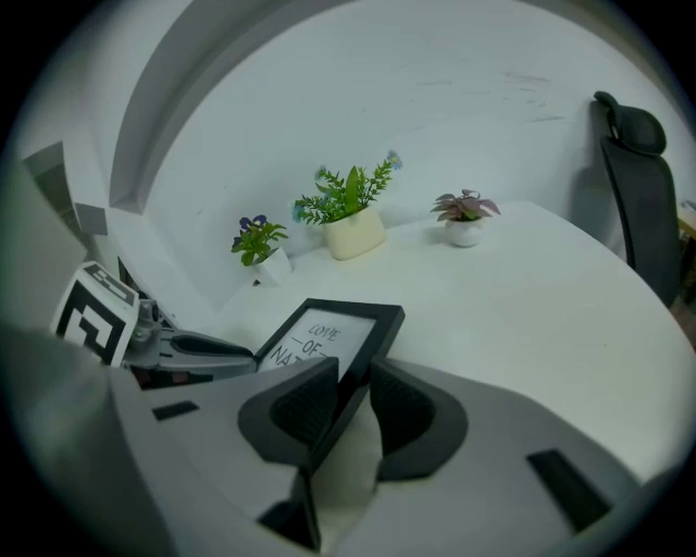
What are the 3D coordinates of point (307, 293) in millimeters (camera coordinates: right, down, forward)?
(-80, 28, 279)

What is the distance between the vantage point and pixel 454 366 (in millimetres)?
109

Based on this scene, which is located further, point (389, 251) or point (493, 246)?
point (389, 251)

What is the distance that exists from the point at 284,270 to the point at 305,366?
30.0cm

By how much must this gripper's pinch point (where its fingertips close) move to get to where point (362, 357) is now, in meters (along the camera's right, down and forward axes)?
(0.014, 0.008, 0.011)

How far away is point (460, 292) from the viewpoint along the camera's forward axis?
0.163 meters

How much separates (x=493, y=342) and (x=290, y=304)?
27.7 cm

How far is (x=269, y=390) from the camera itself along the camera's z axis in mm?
62

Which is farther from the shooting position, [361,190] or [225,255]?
[225,255]

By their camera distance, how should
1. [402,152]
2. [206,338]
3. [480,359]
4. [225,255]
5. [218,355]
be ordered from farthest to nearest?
[225,255], [402,152], [206,338], [218,355], [480,359]

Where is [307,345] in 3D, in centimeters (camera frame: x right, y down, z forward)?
(-4.5, 6.7, 15.0)

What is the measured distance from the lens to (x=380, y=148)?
0.295 m

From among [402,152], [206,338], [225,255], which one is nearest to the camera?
[206,338]

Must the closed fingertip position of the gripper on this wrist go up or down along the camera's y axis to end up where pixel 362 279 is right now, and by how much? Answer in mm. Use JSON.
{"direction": "up", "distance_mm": 50}

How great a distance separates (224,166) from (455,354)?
24.95 inches

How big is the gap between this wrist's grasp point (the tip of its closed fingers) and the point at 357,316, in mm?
44

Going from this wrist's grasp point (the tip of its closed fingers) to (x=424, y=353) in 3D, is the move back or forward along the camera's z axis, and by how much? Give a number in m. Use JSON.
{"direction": "forward", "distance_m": 0.022}

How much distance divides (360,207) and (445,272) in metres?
0.202

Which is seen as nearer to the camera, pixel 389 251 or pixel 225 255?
pixel 389 251

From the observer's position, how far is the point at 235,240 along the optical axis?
0.294 m

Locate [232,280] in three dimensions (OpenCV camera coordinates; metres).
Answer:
(-0.516, 0.013, 0.609)

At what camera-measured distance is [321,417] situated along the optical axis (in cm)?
7.8

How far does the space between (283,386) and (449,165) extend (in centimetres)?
44.3

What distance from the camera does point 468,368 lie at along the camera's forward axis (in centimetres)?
10.3

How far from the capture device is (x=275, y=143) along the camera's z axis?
0.307 m

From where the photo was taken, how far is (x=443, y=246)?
243 mm

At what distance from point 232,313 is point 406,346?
385 mm
